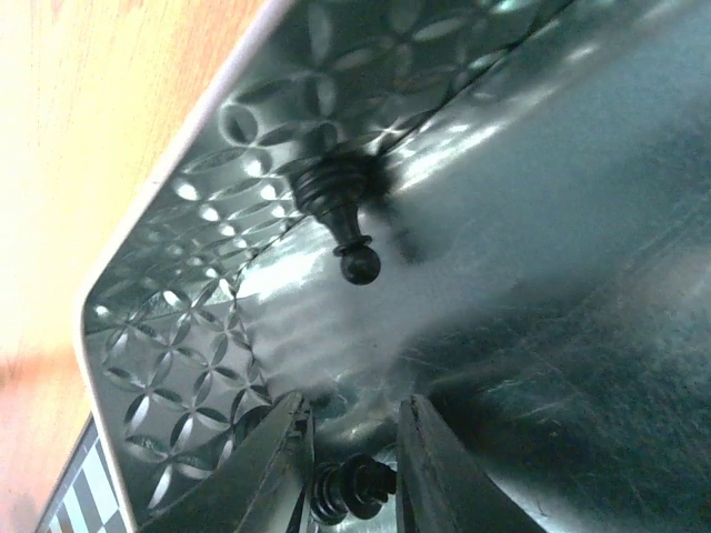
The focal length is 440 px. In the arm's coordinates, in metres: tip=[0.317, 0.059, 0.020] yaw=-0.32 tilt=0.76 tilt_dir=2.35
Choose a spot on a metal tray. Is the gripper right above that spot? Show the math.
Metal tray: at (537, 130)
Where the gripper would land: (387, 397)
Offset right in the picture ≈ 0.031 m
Offset up in the picture ≈ 0.058 m
Picture right, in the arm's axes = (cos(yaw), sin(yaw)) = (cos(-0.32), sin(-0.32)) = (0.949, -0.315)
Picture up, in the arm's axes = (-sin(yaw), cos(yaw)) = (0.315, 0.949)
Move = offset right × picture right + offset up × picture up = 0.031 × (0.949, -0.315) + 0.058 × (0.315, 0.949) = (0.048, 0.045) m
New position = tip + move = (0.317, 0.059) + (0.048, 0.045) = (0.365, 0.104) m
Length of the move = √(0.048² + 0.045²) = 0.066 m
Lined up (within 0.02 m)? 0.066 ≥ 0.02, so no
